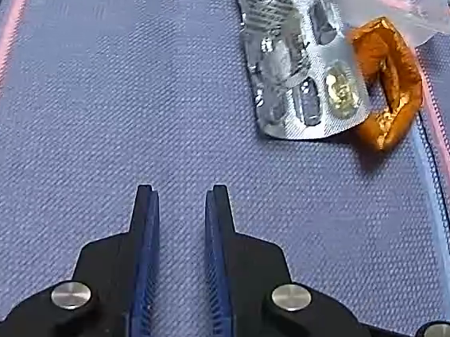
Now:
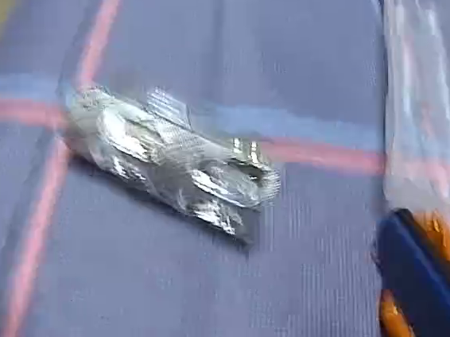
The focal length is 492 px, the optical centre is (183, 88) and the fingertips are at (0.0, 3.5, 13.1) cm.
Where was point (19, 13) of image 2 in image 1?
out of view
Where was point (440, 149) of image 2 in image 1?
out of view
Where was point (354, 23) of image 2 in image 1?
out of view
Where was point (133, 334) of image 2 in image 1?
[94, 138]
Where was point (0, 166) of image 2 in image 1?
out of view
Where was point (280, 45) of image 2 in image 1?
out of view
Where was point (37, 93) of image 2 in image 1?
out of view
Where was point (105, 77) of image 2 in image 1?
out of view
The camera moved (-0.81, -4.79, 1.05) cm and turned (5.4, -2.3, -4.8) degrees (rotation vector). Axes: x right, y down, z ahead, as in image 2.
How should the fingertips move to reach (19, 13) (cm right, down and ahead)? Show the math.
In image 1: out of view, so can't triangulate
Estimated depth: about 23.7 cm
Right of the camera: about -8.3 cm
Down from the camera: about -3.8 cm
From the fingertips = (right, down, depth) - fingertips = (-8.3, -3.8, 23.7) - (0.0, 3.5, 13.1) = (-8.3, -7.3, 10.6) cm
Would closing now pinch that exact spot? no
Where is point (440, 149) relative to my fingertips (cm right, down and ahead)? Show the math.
In image 1: out of view, so can't triangulate
Estimated depth: about 20.7 cm
Right of the camera: about 12.0 cm
Down from the camera: about 2.8 cm
From the fingertips = (right, down, depth) - fingertips = (12.0, 2.8, 20.7) - (0.0, 3.5, 13.1) = (12.0, -0.7, 7.6) cm
Would closing now pinch that exact spot? no
